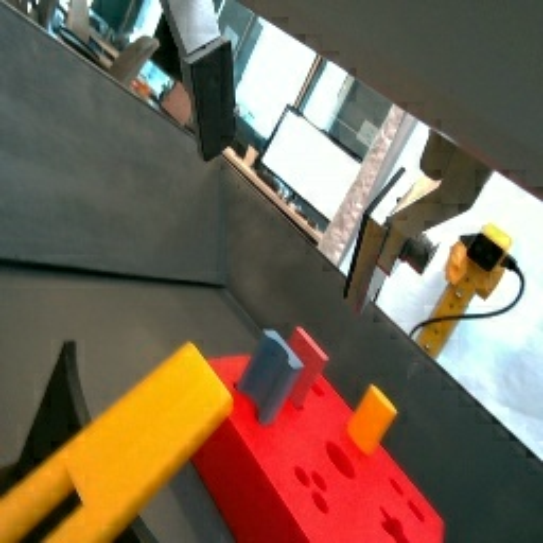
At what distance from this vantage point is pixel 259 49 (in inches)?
149.22

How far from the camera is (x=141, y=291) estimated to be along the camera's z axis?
16.90 inches

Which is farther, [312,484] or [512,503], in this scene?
[512,503]

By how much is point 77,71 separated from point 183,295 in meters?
0.255

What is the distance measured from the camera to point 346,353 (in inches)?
21.20

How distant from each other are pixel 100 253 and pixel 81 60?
0.184m

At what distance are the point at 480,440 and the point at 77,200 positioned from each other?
0.576m

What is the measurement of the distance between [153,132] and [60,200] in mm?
191

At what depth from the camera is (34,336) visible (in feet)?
0.896

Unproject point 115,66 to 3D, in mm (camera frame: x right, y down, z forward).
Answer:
(-990, -1016, 2170)

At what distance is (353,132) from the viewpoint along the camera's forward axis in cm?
319.7

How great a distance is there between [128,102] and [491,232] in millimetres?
558

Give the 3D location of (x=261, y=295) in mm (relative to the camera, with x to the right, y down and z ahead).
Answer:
(-6, 33, 602)

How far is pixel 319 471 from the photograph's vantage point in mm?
292

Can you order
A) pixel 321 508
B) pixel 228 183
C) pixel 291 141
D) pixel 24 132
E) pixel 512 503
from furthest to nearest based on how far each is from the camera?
1. pixel 291 141
2. pixel 228 183
3. pixel 512 503
4. pixel 24 132
5. pixel 321 508

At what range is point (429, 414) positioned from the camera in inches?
19.15

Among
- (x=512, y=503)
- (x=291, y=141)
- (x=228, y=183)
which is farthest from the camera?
(x=291, y=141)

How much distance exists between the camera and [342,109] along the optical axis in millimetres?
3271

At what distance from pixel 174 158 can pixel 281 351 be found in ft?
1.174

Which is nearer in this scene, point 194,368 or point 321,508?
point 194,368

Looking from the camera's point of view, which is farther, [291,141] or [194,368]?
[291,141]

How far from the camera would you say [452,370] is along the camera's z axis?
556mm

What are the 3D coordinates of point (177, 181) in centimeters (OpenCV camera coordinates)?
(-14.5, -11.1, 54.4)
